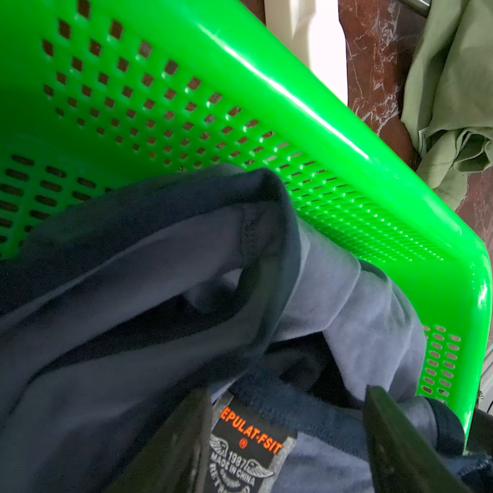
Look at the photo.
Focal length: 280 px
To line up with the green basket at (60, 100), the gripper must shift left.
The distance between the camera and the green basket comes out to 10.2 cm.
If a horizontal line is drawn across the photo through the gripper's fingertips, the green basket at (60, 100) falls above it.
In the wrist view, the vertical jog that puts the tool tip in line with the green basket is 8.7 cm up.
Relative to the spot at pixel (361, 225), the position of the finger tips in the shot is lower.
